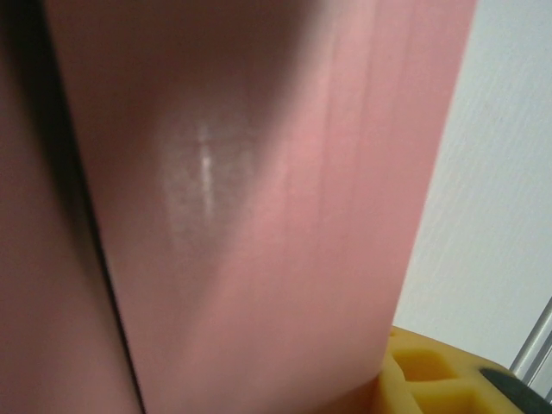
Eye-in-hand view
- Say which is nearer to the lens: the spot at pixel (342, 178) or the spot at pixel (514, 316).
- the spot at pixel (342, 178)
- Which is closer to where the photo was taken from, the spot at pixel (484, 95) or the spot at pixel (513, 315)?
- the spot at pixel (484, 95)
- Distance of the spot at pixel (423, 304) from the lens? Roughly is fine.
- about 197 mm
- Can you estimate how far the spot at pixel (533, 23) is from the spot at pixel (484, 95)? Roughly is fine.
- about 42 mm
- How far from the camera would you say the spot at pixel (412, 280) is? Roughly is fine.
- about 191 mm
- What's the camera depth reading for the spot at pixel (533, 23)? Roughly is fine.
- about 171 mm
